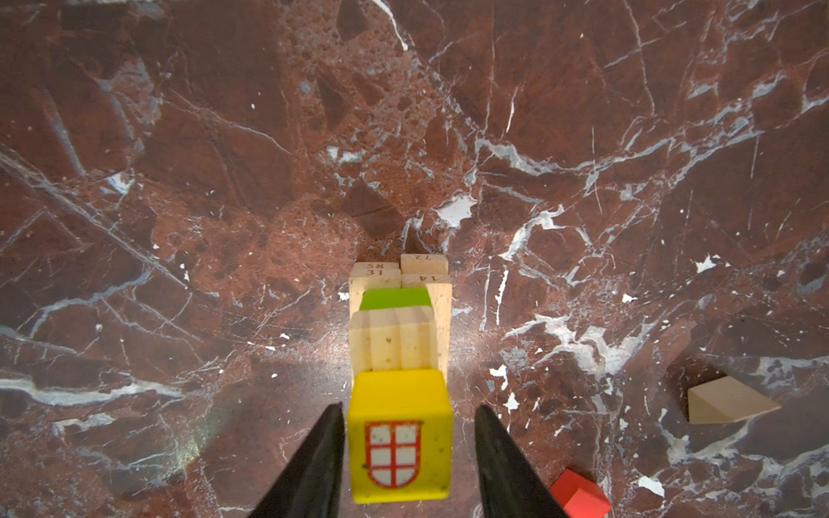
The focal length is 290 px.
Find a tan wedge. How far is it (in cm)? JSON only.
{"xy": [729, 402], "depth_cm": 18.0}
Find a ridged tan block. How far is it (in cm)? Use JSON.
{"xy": [392, 343], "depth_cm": 9.5}
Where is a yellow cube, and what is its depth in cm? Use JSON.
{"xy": [400, 433], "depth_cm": 7.9}
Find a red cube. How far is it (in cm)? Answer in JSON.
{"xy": [581, 493], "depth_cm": 19.4}
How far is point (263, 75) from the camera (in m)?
0.14
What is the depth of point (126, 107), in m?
0.14
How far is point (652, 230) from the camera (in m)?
0.17
